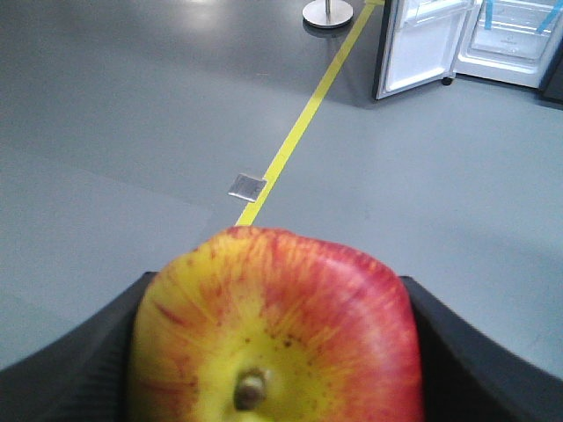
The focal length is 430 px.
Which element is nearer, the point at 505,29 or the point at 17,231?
the point at 17,231

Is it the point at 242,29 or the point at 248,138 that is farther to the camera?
the point at 242,29

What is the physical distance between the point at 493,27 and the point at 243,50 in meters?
1.160

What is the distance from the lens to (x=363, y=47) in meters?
2.193

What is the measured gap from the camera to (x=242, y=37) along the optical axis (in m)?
2.321

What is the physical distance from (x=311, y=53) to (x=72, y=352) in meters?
2.246

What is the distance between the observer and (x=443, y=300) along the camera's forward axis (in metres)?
1.315

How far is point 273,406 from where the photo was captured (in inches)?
3.50

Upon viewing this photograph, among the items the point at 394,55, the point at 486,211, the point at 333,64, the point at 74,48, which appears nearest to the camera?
the point at 486,211

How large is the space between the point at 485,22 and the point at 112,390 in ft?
6.833

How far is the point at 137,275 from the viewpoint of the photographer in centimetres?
142.2

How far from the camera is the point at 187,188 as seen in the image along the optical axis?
1.662m

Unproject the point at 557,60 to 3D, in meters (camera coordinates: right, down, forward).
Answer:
(1.093, -0.543, 1.726)

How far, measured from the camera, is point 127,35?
240.1 centimetres

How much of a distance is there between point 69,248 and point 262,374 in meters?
1.608

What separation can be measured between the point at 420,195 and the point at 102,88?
155.1 centimetres

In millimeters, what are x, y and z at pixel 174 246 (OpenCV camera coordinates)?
(-365, 171, 1499)

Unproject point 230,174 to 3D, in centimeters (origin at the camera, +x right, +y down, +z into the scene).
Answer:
(-19.8, -8.9, 169.4)

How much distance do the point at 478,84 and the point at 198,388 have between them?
2.143 metres

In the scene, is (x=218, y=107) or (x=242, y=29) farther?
(x=242, y=29)

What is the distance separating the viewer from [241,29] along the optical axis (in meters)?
2.373

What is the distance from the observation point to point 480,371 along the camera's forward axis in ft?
0.250

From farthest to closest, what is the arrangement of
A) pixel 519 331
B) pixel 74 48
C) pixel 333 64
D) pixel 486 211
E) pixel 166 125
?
pixel 74 48 → pixel 333 64 → pixel 166 125 → pixel 486 211 → pixel 519 331
